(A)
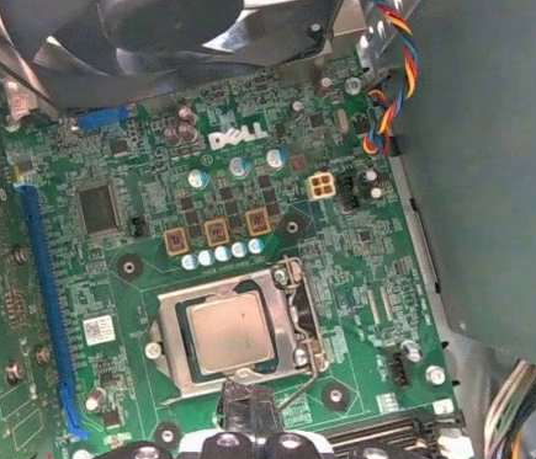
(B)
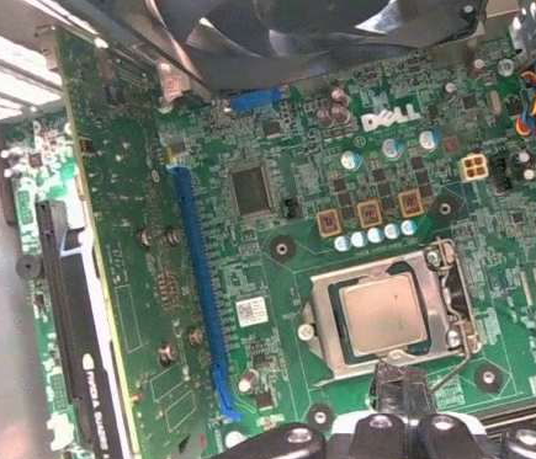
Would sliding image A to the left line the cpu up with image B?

no

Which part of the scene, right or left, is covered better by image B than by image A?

left

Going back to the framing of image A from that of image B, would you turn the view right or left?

right

